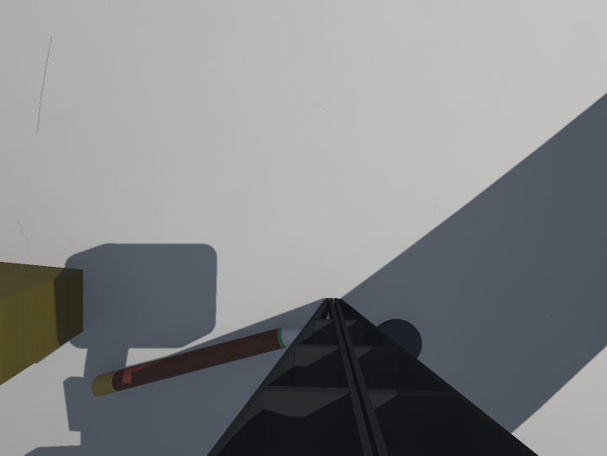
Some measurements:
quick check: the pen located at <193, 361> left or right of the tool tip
left
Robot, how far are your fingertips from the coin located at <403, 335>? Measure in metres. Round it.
0.04 m
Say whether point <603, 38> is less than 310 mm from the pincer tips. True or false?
true
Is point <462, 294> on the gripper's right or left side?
right
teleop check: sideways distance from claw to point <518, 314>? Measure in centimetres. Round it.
right: 9 cm
